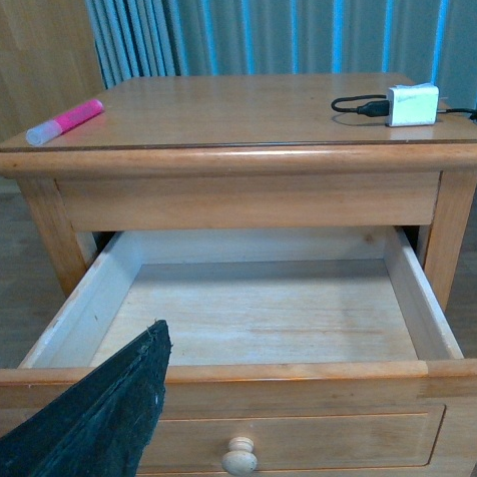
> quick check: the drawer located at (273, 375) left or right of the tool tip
left
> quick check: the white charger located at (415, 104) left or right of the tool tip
right
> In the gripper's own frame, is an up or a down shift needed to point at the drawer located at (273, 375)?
down
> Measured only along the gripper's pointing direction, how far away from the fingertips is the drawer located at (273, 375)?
4.1 inches
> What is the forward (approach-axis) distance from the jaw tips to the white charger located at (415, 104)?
13.5 inches
